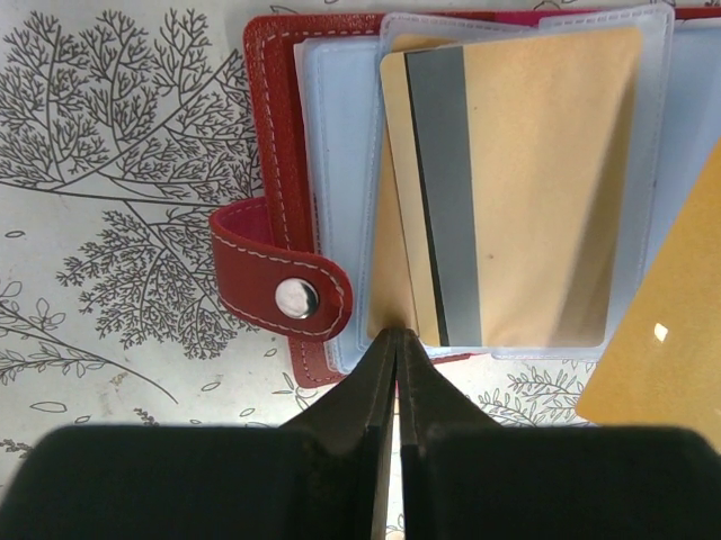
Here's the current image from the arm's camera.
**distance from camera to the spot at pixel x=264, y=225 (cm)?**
12.5 cm from the camera.

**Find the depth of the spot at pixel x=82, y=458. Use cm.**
About 3.4 cm.

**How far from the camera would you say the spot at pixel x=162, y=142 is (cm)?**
Somewhere near 11.9 cm.

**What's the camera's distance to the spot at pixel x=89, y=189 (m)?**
The depth is 0.121 m.

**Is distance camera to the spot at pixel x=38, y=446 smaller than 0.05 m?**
yep

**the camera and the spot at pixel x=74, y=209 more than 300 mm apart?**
nope

